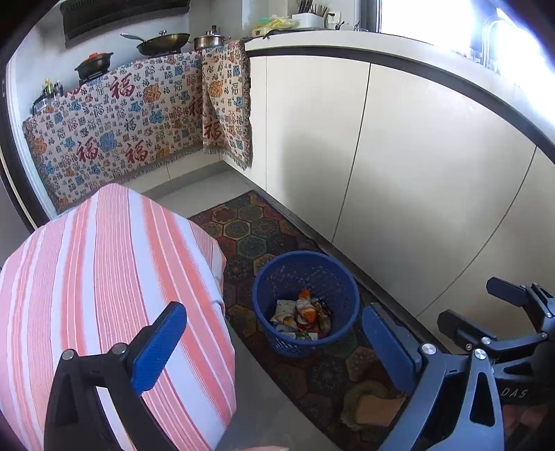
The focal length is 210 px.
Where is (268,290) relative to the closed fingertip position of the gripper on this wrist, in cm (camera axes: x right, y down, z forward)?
(-1.4, 11.2, 45.8)

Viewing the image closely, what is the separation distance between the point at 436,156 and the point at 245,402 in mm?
823

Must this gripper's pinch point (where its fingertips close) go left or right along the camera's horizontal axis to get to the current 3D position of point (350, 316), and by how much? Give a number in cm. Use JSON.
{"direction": "right", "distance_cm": 18.1}

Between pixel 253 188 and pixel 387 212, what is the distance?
2.692 ft

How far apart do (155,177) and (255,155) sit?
58.2 centimetres

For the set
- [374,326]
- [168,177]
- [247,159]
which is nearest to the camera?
[374,326]

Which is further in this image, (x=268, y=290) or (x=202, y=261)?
(x=268, y=290)

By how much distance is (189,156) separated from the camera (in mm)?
1083

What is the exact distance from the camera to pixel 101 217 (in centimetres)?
31.5

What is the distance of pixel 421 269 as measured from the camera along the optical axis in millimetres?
496

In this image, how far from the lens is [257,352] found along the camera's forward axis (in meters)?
0.612

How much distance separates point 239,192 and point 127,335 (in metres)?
1.070

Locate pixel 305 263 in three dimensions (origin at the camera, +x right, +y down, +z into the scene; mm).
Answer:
(90, 70, 587)

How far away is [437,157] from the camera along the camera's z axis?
0.335 metres

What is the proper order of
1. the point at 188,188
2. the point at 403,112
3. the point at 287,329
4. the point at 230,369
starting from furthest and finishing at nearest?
1. the point at 188,188
2. the point at 287,329
3. the point at 403,112
4. the point at 230,369

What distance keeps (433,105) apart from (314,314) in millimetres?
629

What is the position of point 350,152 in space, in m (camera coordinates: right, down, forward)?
(0.214, -0.239, 0.530)

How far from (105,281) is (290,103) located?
2.305 ft

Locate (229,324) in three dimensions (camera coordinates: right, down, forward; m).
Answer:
(-0.149, 0.294, 0.675)

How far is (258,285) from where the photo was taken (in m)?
0.498

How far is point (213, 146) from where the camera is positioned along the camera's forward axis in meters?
1.039

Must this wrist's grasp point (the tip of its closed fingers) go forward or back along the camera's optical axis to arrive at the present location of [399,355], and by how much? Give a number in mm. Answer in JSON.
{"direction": "back", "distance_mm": 67}

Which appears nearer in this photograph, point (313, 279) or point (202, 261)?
point (202, 261)

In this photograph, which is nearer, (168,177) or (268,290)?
(268,290)

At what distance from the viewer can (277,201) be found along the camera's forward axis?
1036 millimetres

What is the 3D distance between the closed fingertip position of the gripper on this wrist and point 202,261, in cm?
16.9

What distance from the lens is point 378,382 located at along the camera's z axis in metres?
0.432
